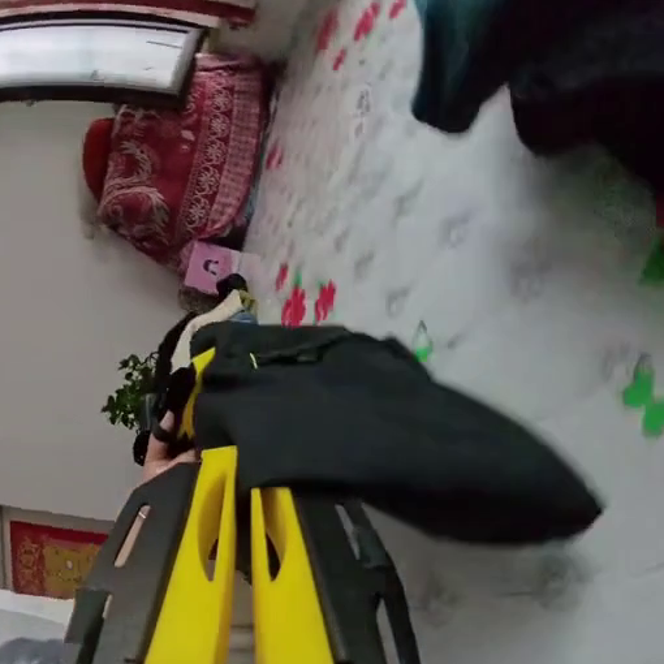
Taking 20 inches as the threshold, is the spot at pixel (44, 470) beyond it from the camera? yes
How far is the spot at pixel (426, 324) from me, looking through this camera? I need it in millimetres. 389 millimetres
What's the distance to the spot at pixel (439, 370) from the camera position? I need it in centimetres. 35.1 centimetres
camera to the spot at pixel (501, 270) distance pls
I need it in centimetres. 31.8 centimetres
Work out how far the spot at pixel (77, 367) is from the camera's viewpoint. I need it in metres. 1.453 metres
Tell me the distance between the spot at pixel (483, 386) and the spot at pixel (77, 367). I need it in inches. 68.5 inches
